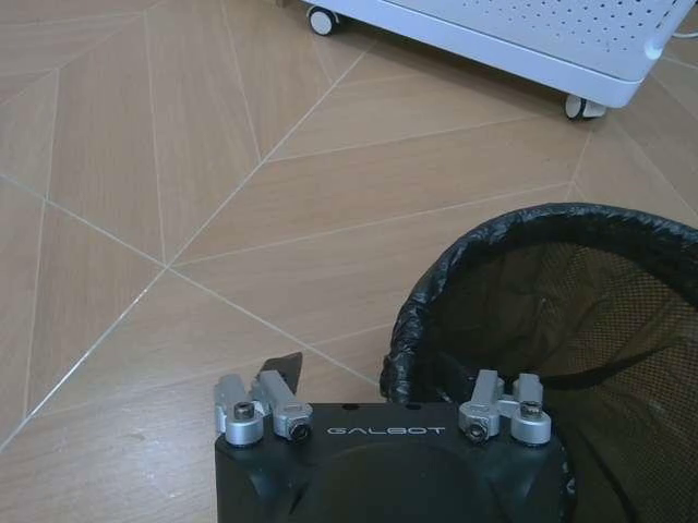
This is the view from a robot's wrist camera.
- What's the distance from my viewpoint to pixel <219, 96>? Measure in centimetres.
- 67.6 cm.
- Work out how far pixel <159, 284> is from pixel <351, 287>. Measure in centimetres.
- 22.5 cm.
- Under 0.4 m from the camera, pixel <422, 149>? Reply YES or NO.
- NO.
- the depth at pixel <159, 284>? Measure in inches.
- 19.7 in.
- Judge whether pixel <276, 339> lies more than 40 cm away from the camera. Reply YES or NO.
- YES.
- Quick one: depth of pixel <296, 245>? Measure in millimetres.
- 537 mm.
